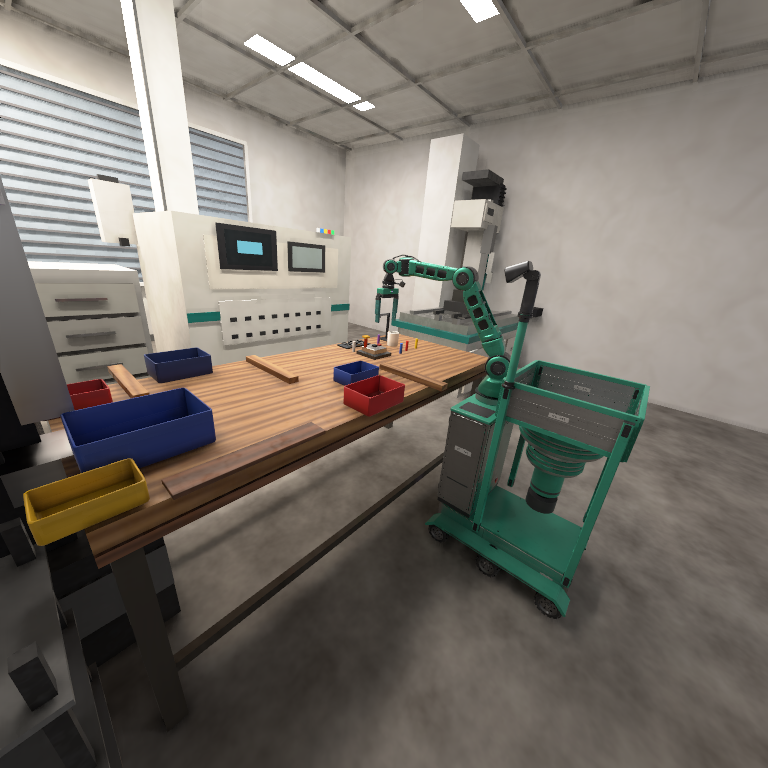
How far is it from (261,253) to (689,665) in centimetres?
370.8

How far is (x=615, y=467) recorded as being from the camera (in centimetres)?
106.4

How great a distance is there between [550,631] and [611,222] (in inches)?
174.23

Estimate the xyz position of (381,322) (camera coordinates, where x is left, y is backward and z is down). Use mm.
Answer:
(53, -6589, -1297)

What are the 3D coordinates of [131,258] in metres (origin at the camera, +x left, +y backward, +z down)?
(3.364, -4.163, -1.672)

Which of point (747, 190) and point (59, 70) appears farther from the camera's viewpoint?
point (59, 70)

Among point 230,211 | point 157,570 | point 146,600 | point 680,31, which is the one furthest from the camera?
point 230,211

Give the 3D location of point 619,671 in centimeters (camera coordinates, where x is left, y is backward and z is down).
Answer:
(-91.6, -121.5, 111.8)

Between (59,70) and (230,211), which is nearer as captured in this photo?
(59,70)

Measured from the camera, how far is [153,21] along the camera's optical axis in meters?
2.27

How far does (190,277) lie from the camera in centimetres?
255.9

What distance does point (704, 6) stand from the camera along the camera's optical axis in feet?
7.45

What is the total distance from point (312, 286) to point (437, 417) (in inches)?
77.42

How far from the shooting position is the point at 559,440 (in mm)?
1237

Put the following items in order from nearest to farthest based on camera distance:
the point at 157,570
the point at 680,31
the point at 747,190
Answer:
the point at 157,570 → the point at 680,31 → the point at 747,190

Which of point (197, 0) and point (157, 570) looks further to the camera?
point (197, 0)

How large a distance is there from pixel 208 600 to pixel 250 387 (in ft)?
3.04

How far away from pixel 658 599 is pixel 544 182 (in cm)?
464.6

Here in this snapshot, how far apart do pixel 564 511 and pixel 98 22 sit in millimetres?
6025

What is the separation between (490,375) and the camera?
1.54 metres

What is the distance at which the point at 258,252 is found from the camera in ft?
9.43

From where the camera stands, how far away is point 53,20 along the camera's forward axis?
3084 mm

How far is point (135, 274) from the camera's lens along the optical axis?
213.5 cm
